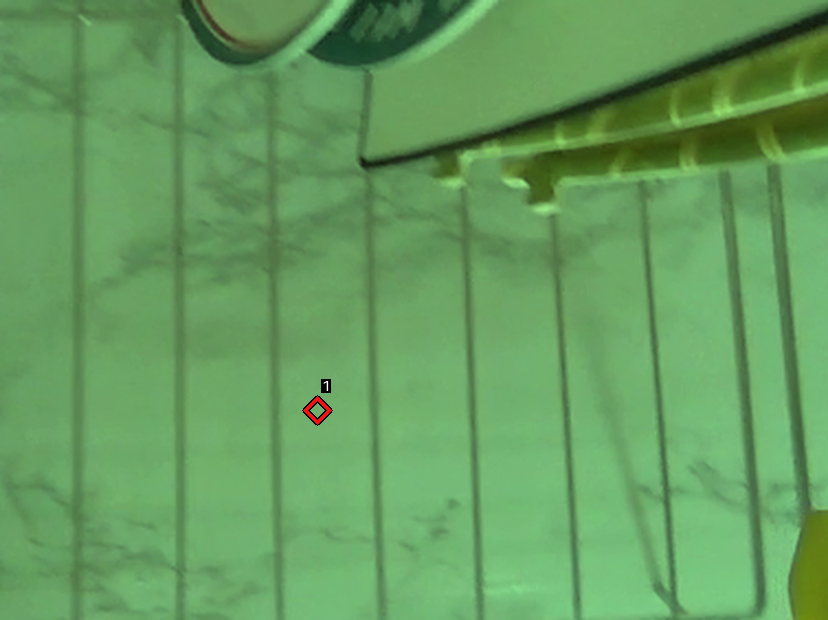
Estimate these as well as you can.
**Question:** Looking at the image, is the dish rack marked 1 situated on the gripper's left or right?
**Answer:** Left

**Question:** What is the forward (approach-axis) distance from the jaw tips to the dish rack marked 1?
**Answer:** 166 millimetres

